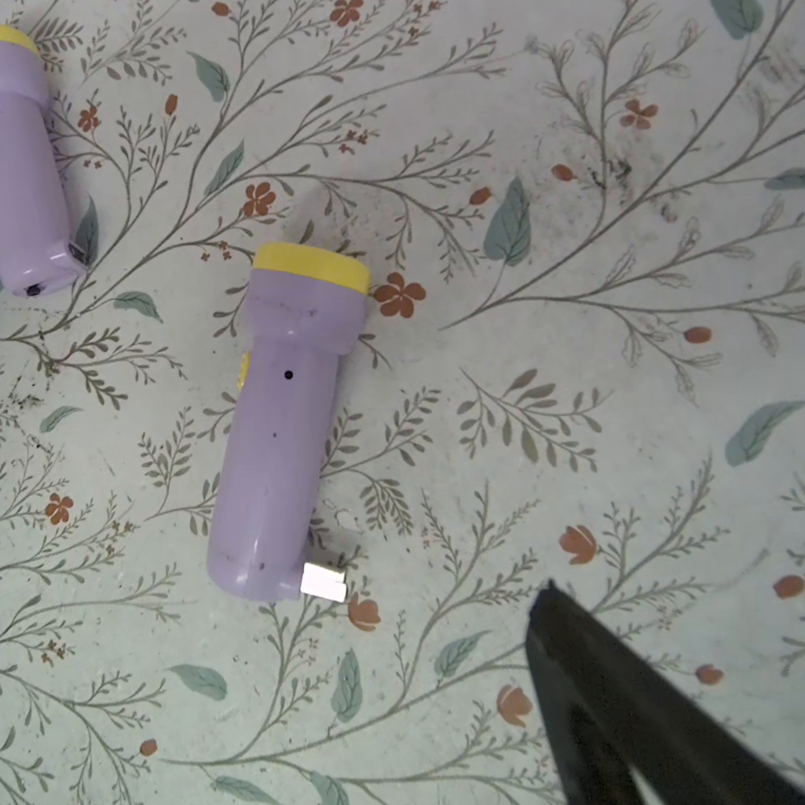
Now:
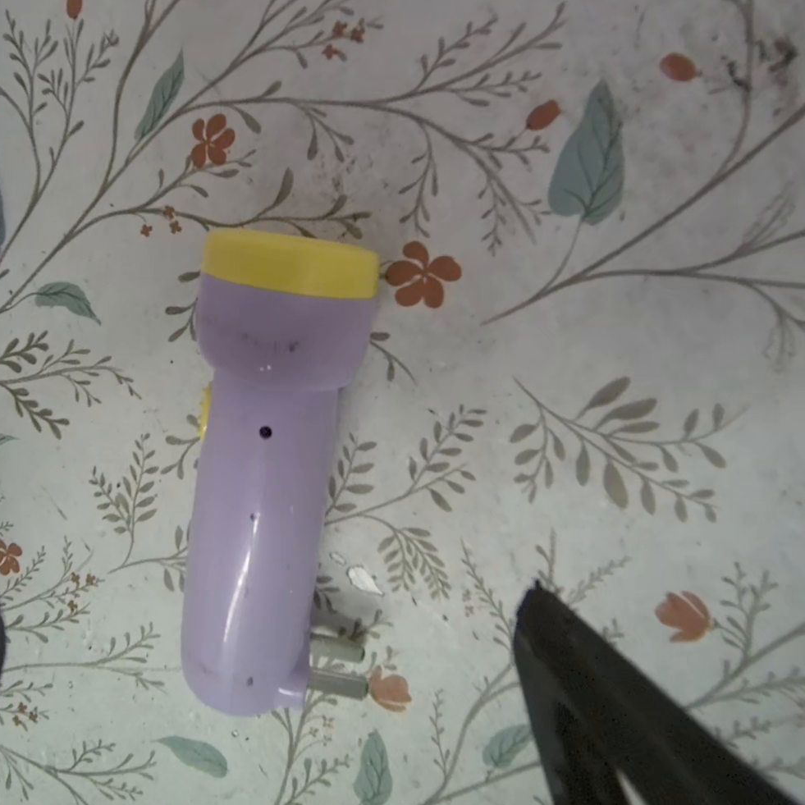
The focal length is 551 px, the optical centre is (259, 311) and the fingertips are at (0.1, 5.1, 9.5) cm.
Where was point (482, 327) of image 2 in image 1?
[439, 332]
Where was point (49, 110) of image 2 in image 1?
[143, 172]
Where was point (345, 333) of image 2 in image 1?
[348, 313]
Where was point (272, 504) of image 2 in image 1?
[290, 427]
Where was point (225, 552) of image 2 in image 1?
[252, 463]
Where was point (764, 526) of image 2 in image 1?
[629, 475]
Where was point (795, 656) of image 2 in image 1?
[654, 573]
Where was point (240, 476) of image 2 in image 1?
[268, 405]
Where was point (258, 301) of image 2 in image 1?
[292, 282]
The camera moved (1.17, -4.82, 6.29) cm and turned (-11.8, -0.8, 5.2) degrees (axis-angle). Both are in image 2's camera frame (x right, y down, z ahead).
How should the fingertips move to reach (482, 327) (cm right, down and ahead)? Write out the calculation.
In image 1: (439, 332)
Lens distortion: small
Corrected for the turn = (439, 332) rotated by (11.8, 0.8, -5.2) degrees = (447, 200)
Disparity in y = 200 − 327 = -127 px
Pixels from centre = 200 − 311 = -111 px
Depth = (focal length × move down − pixels from centre × move ahead) / disparity = (551 × (-4.82) − (-111) × 6.29) / (-127) = (-2655.82 − (-698.19)) / (-127) = -1957.63 / (-127) = 15.4 cm
Right of the camera = (x − centre x) × depth / focal length = (482 − 259) × 15.4 / 551 = 6.2 cm
Down from the camera = (y − centre y) × depth / focal length = (327 − 311) × 15.4 / 551 = 0.4 cm
From the fingertips = (right, down, depth) − fingertips = (6.2, 0.4, 15.4) − (0.1, 5.1, 9.5) = (6.1, -4.7, 5.9) cm
Is that point where the fingertips would close? no
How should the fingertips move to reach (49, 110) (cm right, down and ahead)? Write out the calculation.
In image 1: (143, 172)
Lens distortion: small
Corrected for the turn = (143, 172) rotated by (11.8, 0.8, -5.2) degrees = (124, 56)
Disparity in x = 124 − 49 = 75 px
Pixels from centre = 124 − 259 = -135 px
Depth = (focal length × move right − pixels from centre × move ahead) / disparity = (551 × 1.17 − (-135) × 6.29) / 75 = (644.67 − (-849.15)) / 75 = 1493.82 / 75 = 19.9 cm
Right of the camera ≈ -7.6 cm
Down from the camera ≈ -6.8 cm
From the fingertips = (right, down, depth) − fingertips = (-7.6, -6.8, 19.9) − (0.1, 5.1, 9.5) = (-7.7, -11.9, 10.4) cm
Is that point where the fingertips would close? no
